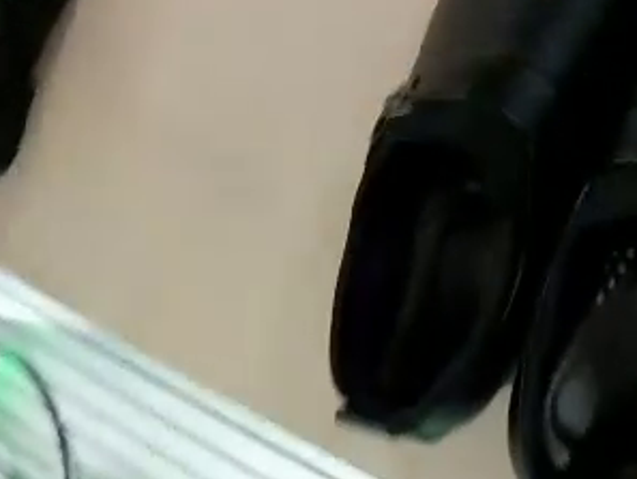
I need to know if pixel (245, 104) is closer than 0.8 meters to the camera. Yes
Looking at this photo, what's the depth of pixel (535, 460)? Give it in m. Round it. 0.24 meters
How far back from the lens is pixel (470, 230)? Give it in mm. 262 millimeters
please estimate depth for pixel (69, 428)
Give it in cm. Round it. 66 centimeters
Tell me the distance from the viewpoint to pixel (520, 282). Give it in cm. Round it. 25 centimeters
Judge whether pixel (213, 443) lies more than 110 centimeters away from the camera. No
